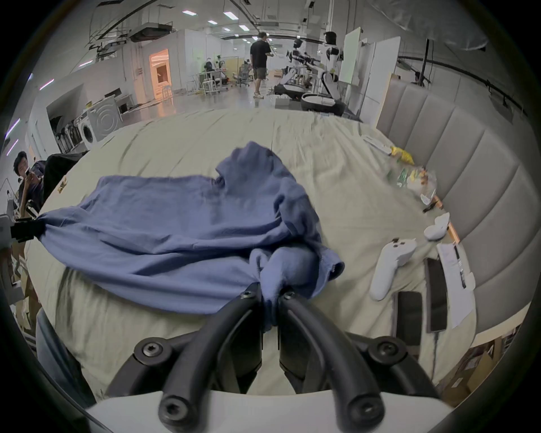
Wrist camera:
* **farther object (point (308, 319) | point (354, 302)):** Point (354, 302).
* **camera range to point (146, 226):** 22.7 cm.
* **point (204, 126) depth value:** 55.3 cm.
* **deeper object, point (190, 156) vs point (335, 137):** Point (335, 137).
* **3D distance between point (197, 105) and point (190, 156):** 388.2 cm.
* **point (197, 105) distance to camera:** 296.4 cm.
